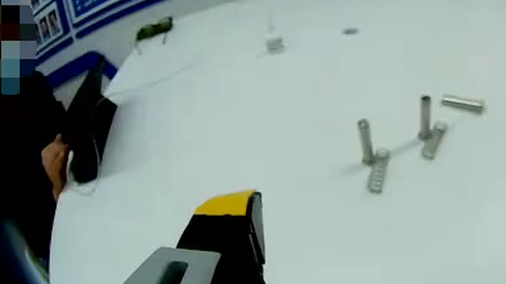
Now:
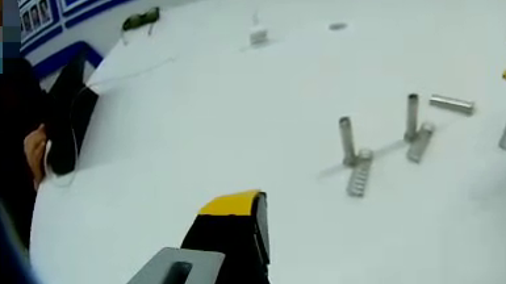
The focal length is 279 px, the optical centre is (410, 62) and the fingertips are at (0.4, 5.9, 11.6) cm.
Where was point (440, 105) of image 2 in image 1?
[452, 105]
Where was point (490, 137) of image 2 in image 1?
[501, 135]
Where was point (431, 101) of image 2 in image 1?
[443, 102]
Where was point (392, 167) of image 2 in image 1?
[407, 165]
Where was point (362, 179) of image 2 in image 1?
[380, 177]
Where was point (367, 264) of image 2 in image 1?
[385, 256]
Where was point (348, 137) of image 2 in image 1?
[367, 138]
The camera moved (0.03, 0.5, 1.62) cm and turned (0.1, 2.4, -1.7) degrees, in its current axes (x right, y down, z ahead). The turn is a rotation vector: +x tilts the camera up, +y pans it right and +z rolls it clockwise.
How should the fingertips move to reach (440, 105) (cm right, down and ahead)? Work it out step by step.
In image 1: (452, 105)
Lens distortion: small
With the camera's turn undone = (452, 105) rotated by (-0.1, -2.4, 1.7) degrees = (439, 106)
Disparity in x = 439 - 440 = -1 px, too small to triangulate
Depth by eye ≈ 36.3 cm
Right of the camera = (x - centre x) · depth / focal length = (440 - 410) · 36.3 / 279 = 3.9 cm
Down from the camera = (y - centre y) · depth / focal length = (105 - 62) · 36.3 / 279 = 5.6 cm
From the fingertips = (right, down, depth) - fingertips = (3.9, 5.6, 36.3) - (0.4, 5.9, 11.6) = (3.5, -0.3, 24.7) cm
Between the fingers? no
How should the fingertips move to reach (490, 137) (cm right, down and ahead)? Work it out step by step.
In image 1: (501, 135)
Lens distortion: small
With the camera's turn undone = (501, 135) rotated by (-0.1, -2.4, 1.7) degrees = (486, 137)
Disparity in x = 486 - 490 = -4 px, too small to triangulate
Depth by eye ≈ 31.4 cm
Right of the camera ≈ 9.5 cm
Down from the camera ≈ 8.9 cm
From the fingertips = (right, down, depth) - fingertips = (9.5, 8.9, 31.4) - (0.4, 5.9, 11.6) = (9.1, 3.0, 19.8) cm
Between the fingers? no
